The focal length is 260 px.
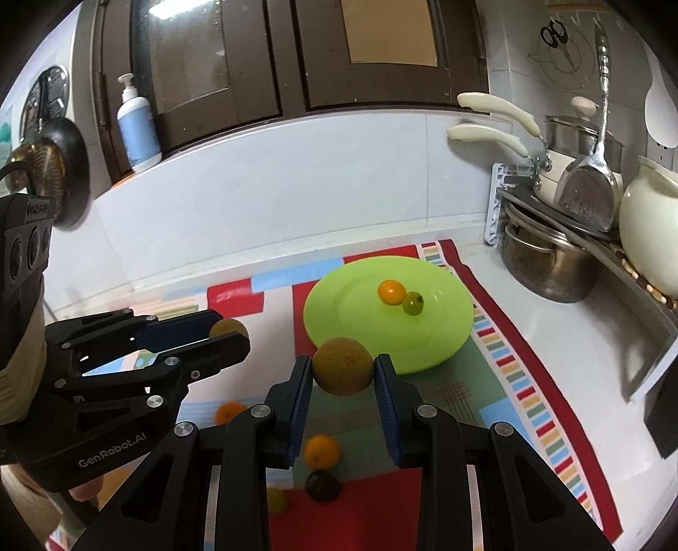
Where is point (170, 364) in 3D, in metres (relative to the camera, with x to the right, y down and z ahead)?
(-0.076, 0.032, 0.094)

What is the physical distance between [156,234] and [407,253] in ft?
1.426

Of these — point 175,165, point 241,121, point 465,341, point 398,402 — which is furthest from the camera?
point 241,121

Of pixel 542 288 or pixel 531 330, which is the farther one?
pixel 542 288

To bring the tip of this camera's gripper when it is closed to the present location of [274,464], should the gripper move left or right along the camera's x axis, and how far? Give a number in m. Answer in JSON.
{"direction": "left", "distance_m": 0.021}

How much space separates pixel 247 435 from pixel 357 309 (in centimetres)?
29.2

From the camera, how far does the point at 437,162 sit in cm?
36.9

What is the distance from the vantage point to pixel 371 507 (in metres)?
0.160

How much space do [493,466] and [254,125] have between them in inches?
18.38

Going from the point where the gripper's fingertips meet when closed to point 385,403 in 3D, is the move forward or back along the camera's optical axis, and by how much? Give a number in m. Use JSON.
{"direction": "back", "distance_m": 0.044}

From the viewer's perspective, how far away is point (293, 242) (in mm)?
419

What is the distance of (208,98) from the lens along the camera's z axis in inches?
11.81

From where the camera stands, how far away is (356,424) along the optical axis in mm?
228

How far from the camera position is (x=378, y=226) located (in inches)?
16.78

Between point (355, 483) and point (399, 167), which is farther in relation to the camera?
point (399, 167)

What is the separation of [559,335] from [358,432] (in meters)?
0.295

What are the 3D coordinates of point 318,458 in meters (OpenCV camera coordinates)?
(-0.020, 0.134, 0.178)

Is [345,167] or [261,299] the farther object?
[261,299]

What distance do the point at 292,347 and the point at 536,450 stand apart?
0.304 metres

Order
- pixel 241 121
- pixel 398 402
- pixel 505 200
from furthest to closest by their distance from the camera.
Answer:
pixel 505 200 → pixel 241 121 → pixel 398 402

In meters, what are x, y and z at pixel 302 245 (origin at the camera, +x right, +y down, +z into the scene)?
(-0.067, -0.076, 0.422)

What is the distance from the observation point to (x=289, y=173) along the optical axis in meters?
0.352

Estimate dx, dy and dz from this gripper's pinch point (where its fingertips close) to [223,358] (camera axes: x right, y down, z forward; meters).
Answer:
(-0.062, -0.002, -0.009)

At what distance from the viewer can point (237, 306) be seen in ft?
1.275

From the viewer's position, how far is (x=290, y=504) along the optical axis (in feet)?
0.549

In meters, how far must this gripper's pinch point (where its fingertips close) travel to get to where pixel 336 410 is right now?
0.141

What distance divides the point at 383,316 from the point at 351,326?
0.045 metres
